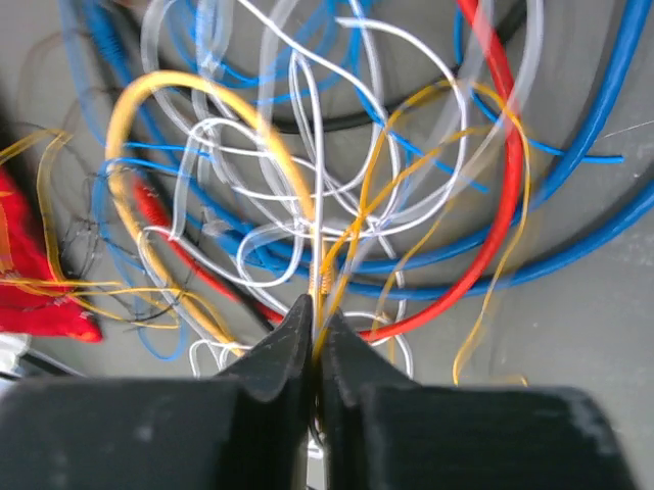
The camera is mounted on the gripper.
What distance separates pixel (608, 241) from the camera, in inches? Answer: About 5.8 in
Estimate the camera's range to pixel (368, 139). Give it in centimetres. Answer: About 17.5 cm
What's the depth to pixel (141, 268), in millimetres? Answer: About 305 mm
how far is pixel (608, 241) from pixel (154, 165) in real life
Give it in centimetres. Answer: About 23.6 cm
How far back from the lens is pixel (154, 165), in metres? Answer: About 0.244 m
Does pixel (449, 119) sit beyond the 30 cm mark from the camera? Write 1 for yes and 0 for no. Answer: 0
